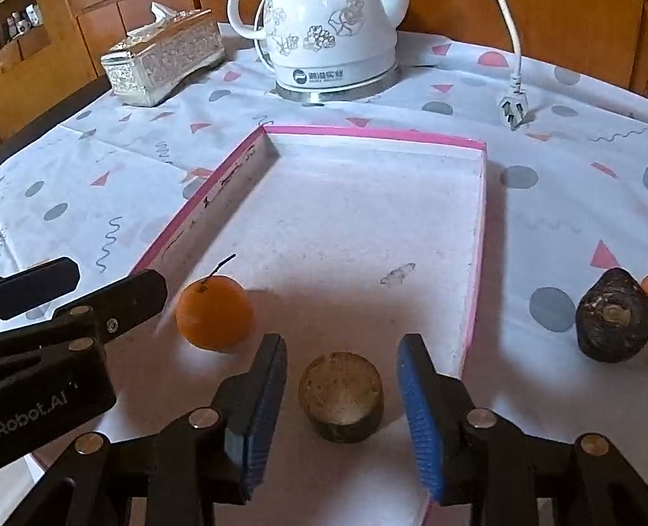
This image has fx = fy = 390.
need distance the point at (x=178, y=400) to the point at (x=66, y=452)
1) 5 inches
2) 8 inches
1
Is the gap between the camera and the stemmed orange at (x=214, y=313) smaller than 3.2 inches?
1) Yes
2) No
2
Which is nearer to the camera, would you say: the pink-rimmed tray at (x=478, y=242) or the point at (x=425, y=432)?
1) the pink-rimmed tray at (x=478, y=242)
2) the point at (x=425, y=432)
2
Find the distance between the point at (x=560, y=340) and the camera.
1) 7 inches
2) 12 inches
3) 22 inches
1
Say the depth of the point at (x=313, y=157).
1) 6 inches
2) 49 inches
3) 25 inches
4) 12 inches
4
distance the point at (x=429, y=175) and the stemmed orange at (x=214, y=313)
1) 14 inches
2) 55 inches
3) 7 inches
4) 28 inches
3
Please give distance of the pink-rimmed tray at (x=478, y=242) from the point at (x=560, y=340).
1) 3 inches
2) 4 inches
1
